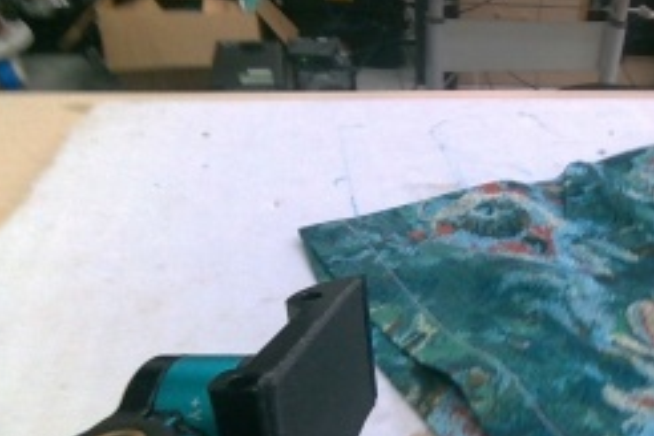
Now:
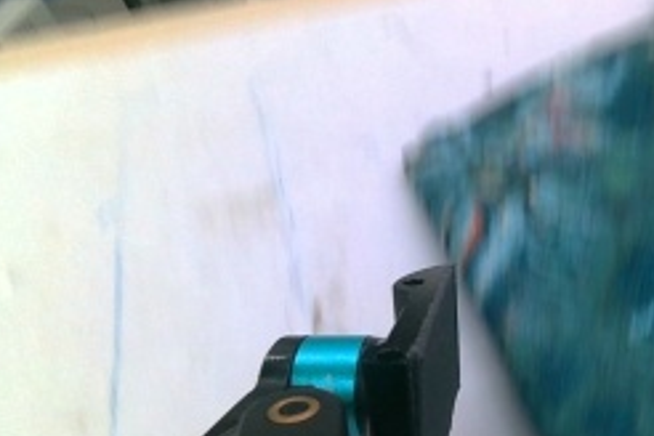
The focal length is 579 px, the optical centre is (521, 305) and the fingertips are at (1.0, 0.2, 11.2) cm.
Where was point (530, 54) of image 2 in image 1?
[630, 142]
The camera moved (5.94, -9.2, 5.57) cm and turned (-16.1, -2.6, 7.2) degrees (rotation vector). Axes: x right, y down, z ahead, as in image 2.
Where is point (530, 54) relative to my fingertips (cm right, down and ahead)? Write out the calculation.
Same point in image 1: (630, 142)
Lens distortion: small
With the camera's turn undone = (630, 142) rotated by (16.1, 2.6, -7.2) degrees = (639, -74)
Disparity in y = -74 - 54 = -128 px
Pixels from centre = -74 - 305 = -379 px
Depth = (focal length * move down - pixels from centre * move ahead) / disparity = (579 * (-9.2) - (-379) * 5.57) / (-128) = (-5326.8 - (-2111.03)) / (-128) = -3215.77 / (-128) = 25.1 cm
Right of the camera = (x - centre x) * depth / focal length = (530 - 521) * 25.1 / 579 = 0.4 cm
Down from the camera = (y - centre y) * depth / focal length = (54 - 305) * 25.1 / 579 = -10.9 cm
From the fingertips = (right, down, depth) - fingertips = (0.4, -10.9, 25.1) - (1.0, 0.2, 11.2) = (-0.6, -11.1, 13.9) cm
Between the fingers? no
